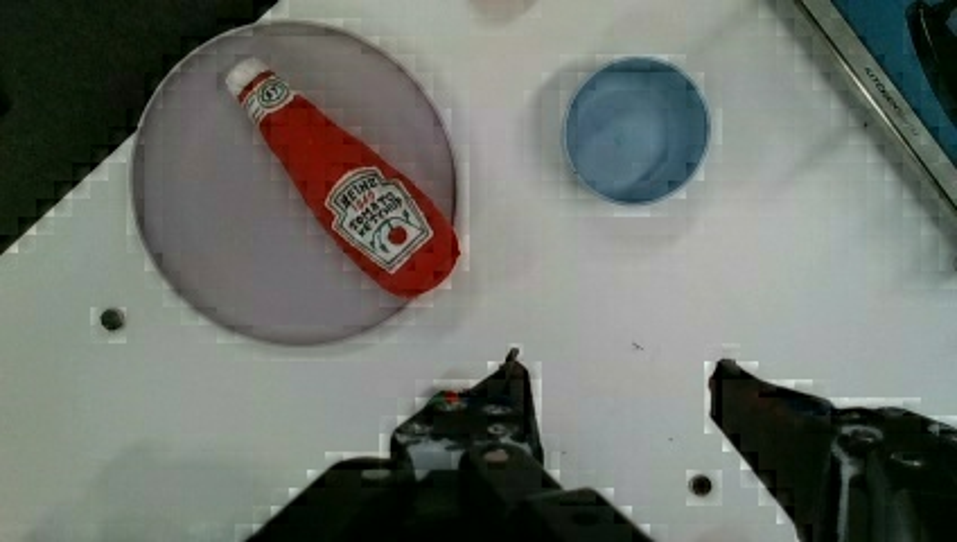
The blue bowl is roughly 11.1 cm across.
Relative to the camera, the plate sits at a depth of 55.0 cm.
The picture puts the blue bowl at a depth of 55.2 cm.
